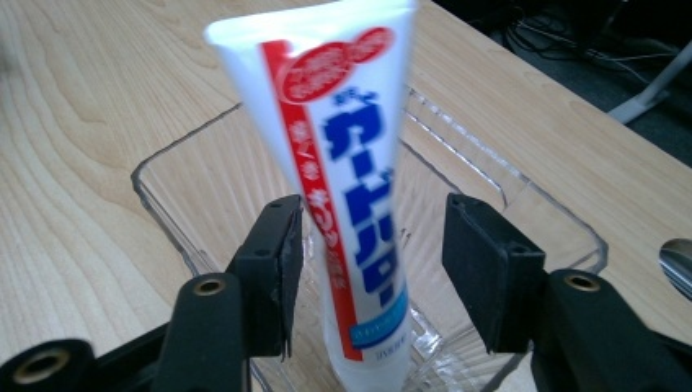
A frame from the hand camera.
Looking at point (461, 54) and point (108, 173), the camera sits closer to point (108, 173).
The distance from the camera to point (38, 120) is 25.9 cm.
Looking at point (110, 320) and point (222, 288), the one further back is point (110, 320).
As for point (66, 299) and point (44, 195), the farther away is point (44, 195).
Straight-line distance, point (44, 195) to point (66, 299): 7.8 cm.
